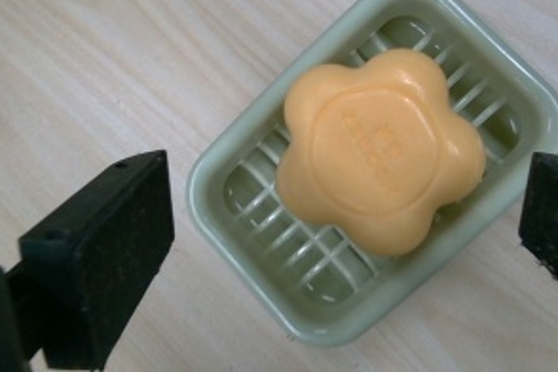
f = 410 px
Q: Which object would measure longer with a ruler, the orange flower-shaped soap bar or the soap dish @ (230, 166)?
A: the soap dish
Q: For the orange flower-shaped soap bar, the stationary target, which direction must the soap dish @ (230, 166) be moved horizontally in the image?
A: right
